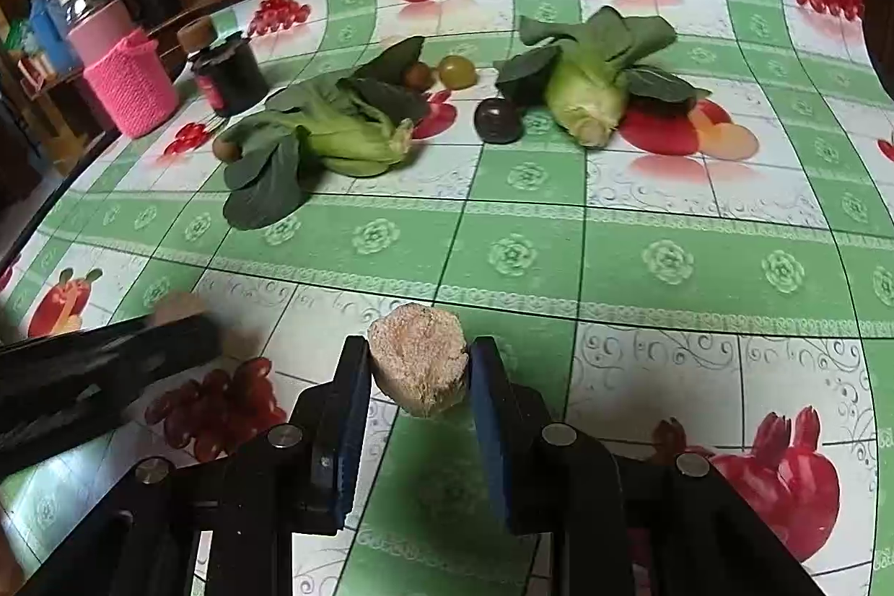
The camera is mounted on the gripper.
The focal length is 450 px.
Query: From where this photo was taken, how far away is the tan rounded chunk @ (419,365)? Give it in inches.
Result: 4.4 inches
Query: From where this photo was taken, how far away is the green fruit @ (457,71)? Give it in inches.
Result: 11.2 inches
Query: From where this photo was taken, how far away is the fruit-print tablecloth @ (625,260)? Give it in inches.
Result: 6.8 inches
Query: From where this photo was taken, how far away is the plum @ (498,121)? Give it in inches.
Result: 9.3 inches
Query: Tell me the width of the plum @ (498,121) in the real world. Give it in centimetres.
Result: 2.7 centimetres
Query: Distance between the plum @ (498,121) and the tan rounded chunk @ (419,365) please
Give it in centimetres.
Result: 16.4 centimetres
